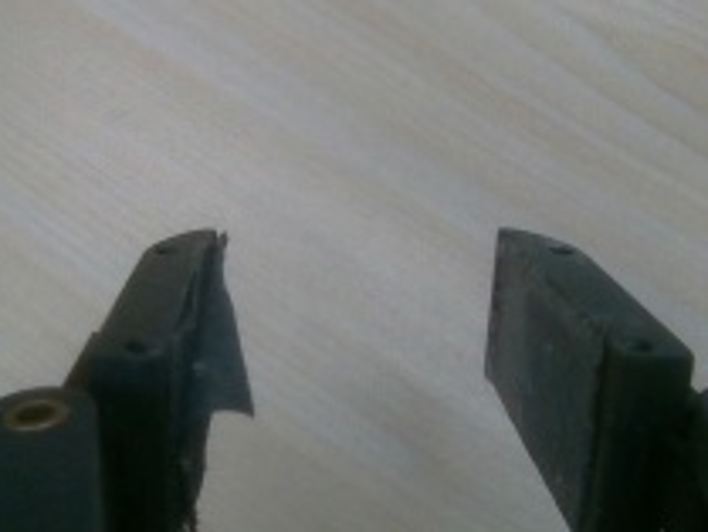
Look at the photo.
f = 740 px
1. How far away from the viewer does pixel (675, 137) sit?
170 mm
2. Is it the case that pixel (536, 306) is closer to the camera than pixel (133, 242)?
yes
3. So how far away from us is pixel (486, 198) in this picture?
164 mm
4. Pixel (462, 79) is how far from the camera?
173 mm
